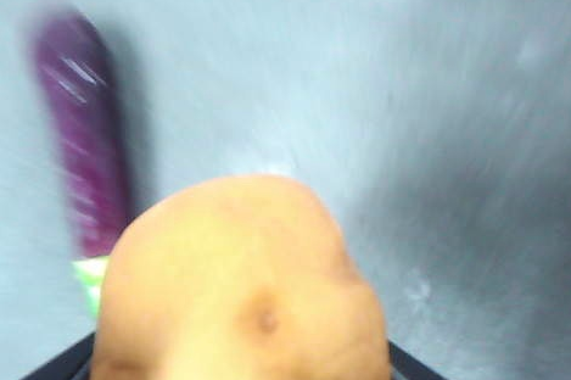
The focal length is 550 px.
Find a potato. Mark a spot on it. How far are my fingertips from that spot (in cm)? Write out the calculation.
Where the fingertips would meet: pixel (241, 340), depth ≈ 13.4 cm
Potato: pixel (239, 359), depth ≈ 8.0 cm
Forward = object depth − fingertip depth = 8.0 − 13.4 = -5.4 cm
Right of the fingertips ≈ 0.0 cm
Down from the fingertips ≈ -0.8 cm
Straight-line distance = √(forward² + right² + down²) = √((-5.4)² + 0.0² + (-0.8)²) = 5.5 cm
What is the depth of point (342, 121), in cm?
30.4
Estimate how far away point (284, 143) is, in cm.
30.7
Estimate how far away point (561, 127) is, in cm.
28.6
